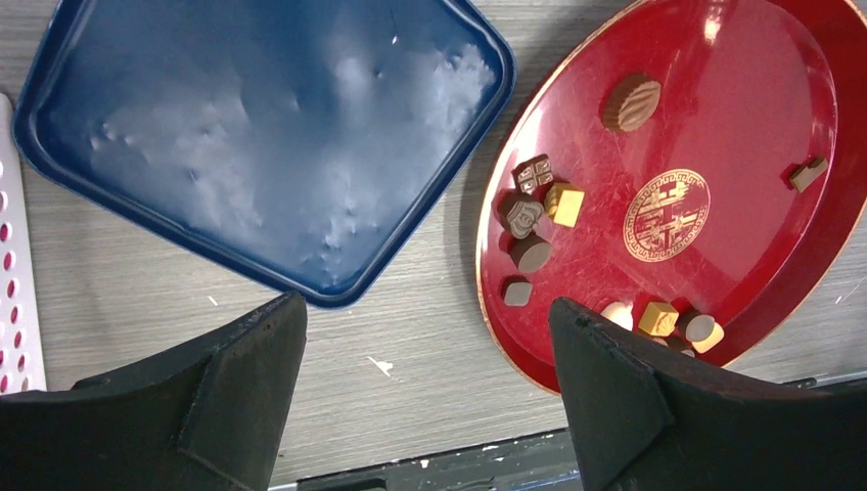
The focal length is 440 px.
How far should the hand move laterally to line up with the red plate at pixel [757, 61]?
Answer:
21.0 centimetres to the right
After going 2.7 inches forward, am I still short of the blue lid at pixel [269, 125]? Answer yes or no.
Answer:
yes
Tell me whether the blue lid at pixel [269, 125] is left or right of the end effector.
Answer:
left
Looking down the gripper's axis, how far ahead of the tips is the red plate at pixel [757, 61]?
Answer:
18.9 centimetres
